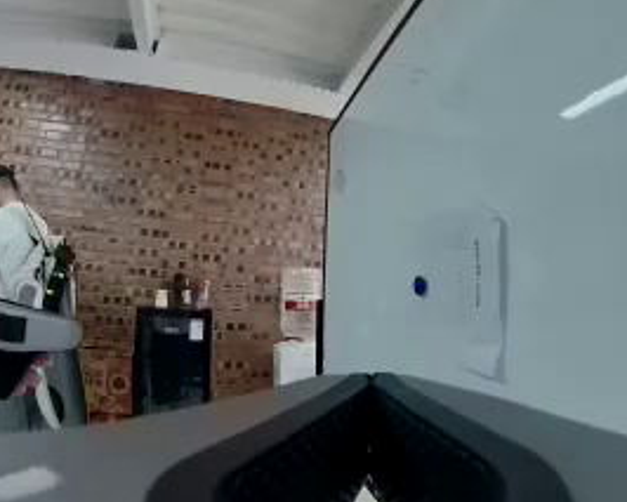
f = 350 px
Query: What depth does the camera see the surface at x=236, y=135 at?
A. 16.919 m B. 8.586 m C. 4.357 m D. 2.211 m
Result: D
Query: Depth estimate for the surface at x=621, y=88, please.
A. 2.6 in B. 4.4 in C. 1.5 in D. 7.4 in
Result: D
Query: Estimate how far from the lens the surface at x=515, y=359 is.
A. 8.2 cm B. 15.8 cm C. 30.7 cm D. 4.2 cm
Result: C
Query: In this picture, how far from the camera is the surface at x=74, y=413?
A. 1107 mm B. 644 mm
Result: A
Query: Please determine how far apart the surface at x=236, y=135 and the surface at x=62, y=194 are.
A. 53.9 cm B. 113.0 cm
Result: B
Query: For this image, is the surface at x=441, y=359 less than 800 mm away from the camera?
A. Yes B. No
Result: A
